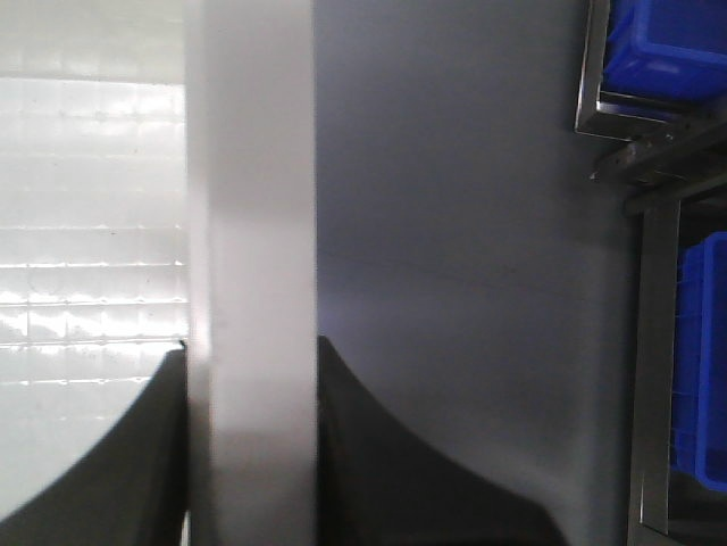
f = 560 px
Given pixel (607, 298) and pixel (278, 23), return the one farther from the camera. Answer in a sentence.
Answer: Ranking pixel (607, 298) and pixel (278, 23) by depth, the farther comes out as pixel (607, 298).
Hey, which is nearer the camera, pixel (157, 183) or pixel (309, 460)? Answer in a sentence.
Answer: Comparing pixel (157, 183) with pixel (309, 460), the nearer to the camera is pixel (309, 460).
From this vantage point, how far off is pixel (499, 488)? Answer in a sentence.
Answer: In camera coordinates, pixel (499, 488) has a depth of 6.7cm.
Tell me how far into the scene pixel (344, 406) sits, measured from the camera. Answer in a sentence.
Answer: The z-distance from the camera to pixel (344, 406) is 8.2cm.
